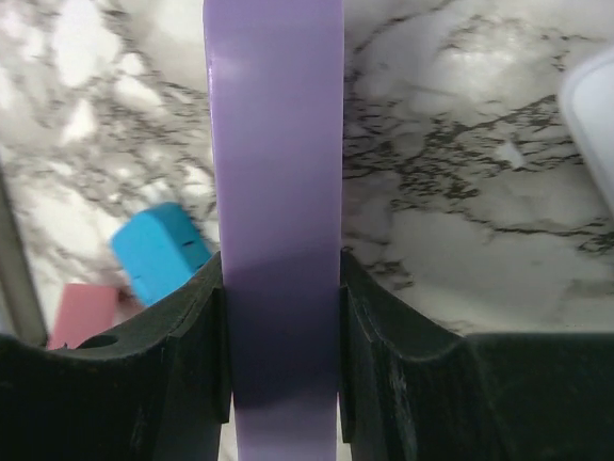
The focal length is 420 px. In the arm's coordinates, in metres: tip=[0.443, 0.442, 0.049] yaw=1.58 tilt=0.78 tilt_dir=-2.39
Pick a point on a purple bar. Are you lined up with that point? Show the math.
Purple bar: at (274, 38)
Going straight down, the gripper lands at: (321, 240)
Gap right in the picture ≈ 0.022 m, ignoring height (the point only appears left of the landing spot because of the viewpoint)
Gap up in the picture ≈ 0.072 m
Picture right, in the arm's axes = (cos(yaw), sin(yaw)) = (cos(1.58), sin(1.58)) = (-0.009, 1.000)
Picture up, in the arm's axes = (-sin(yaw), cos(yaw)) = (-1.000, -0.009)
Move = gap right × picture right + gap up × picture up = 0.022 × (-0.009, 1.000) + 0.072 × (-1.000, -0.009) = (-0.072, 0.021) m
Goal = tip + move = (0.443, 0.442) + (-0.072, 0.021) = (0.371, 0.463) m
Length of the move = √((-0.072)² + 0.021²) = 0.075 m
Lined up (within 0.02 m)? 0.075 ≥ 0.02, so no
